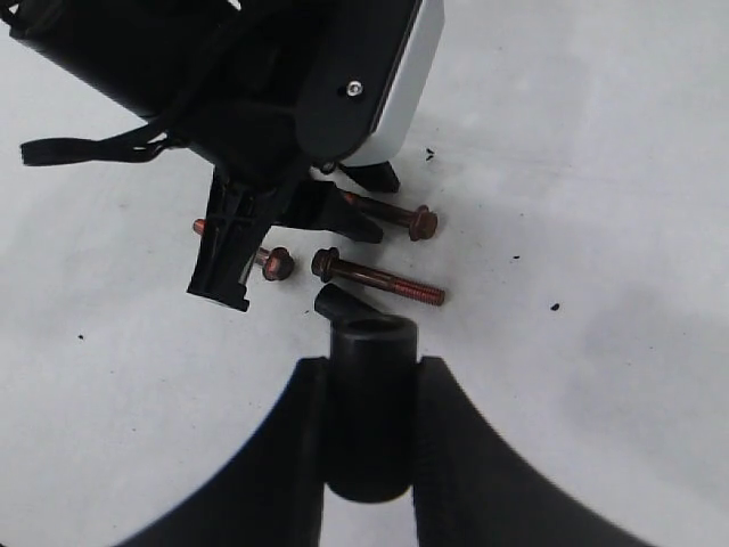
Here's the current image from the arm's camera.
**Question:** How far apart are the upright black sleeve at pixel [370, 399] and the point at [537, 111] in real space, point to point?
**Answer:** Just about 25.3 cm.

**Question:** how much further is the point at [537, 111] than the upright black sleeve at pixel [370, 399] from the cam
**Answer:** It's 20.7 cm farther away.

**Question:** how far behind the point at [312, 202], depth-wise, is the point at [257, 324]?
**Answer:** The gap is 7.0 cm.

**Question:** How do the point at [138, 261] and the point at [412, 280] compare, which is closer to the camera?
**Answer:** The point at [412, 280], I think.

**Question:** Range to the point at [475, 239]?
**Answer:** 30.3 cm or so.

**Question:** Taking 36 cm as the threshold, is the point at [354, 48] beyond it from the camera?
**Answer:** No

